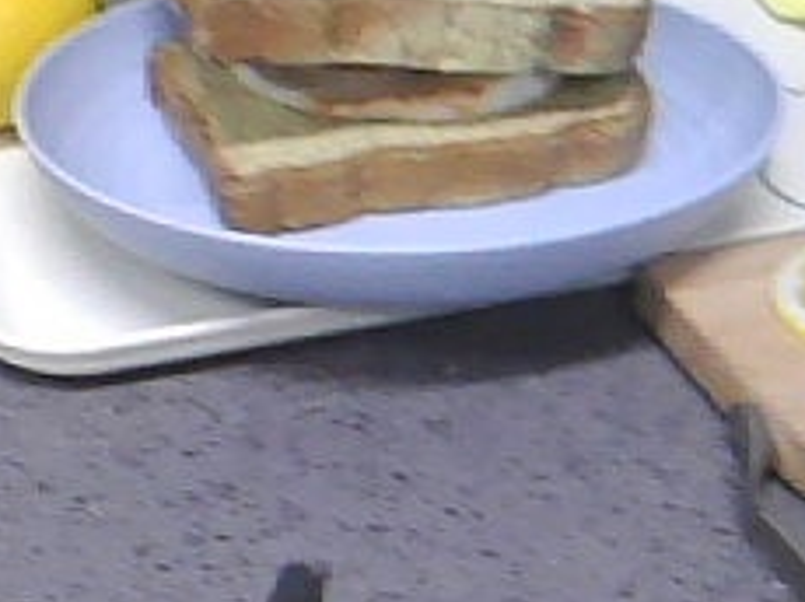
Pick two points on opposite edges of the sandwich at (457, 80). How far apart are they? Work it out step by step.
Actual size: about 15.0 cm
Endpoints: (152, 80), (642, 80)
Size in the image = 642 - 152 = 490 px
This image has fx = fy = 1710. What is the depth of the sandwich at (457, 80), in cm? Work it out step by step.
Distance = focal length * actual size / size in the image = 1710 * 15.0 / 490 = 52.3 cm
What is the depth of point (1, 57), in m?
0.542
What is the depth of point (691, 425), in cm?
43.5
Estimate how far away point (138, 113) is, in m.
0.552
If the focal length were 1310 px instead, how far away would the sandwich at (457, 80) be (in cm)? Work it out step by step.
Distance = focal length * actual size / size in the image = 1310 * 15.0 / 490 = 40.1 cm
